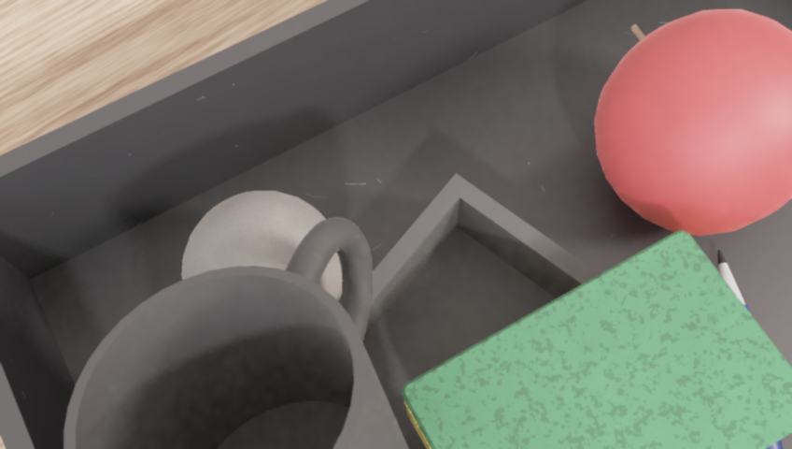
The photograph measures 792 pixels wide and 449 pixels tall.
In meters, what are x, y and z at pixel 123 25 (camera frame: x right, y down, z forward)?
(-0.119, -0.087, 0.397)

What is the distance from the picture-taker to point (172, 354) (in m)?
0.254

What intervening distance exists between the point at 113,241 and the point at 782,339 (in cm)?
25.7

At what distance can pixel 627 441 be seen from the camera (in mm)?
263

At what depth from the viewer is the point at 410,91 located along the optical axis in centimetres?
37.8

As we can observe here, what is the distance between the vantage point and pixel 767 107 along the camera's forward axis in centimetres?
28.3

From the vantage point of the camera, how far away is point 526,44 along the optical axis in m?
0.385

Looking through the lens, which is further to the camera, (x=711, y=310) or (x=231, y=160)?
(x=231, y=160)

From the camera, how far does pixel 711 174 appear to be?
0.290 metres

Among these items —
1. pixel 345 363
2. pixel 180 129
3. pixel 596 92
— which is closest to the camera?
pixel 345 363

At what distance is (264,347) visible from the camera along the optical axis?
268 millimetres

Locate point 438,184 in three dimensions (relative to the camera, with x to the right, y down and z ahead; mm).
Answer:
(17, -16, 361)

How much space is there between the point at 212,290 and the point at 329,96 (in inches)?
5.01

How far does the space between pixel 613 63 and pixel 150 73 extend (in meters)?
0.196

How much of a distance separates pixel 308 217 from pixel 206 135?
5.4 centimetres

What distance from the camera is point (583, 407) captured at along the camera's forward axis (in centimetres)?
26.8

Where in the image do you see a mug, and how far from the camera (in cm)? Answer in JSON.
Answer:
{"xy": [243, 361], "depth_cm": 27.1}
